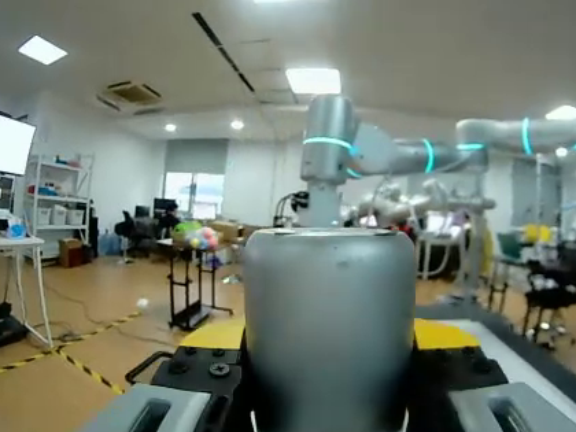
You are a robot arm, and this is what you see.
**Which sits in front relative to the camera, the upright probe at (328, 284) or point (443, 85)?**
upright probe at (328, 284)

